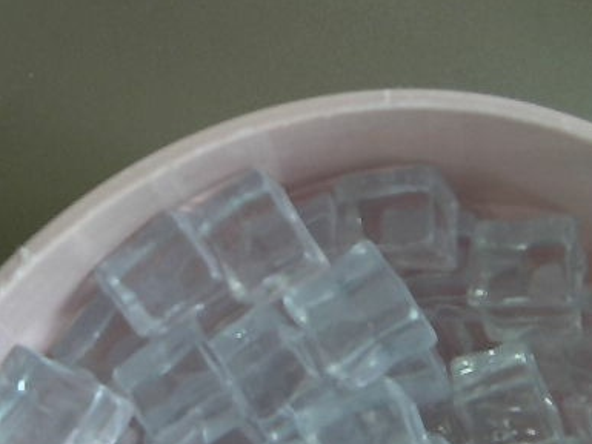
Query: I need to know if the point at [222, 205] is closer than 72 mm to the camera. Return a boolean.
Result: False
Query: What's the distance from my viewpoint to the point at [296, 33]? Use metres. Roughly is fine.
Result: Approximately 0.23 m
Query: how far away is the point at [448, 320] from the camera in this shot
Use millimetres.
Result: Approximately 179 mm
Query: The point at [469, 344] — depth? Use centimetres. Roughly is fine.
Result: Approximately 18 cm
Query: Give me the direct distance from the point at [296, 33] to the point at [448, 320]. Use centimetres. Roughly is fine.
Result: Approximately 10 cm
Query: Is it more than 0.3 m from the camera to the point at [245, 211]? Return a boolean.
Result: False
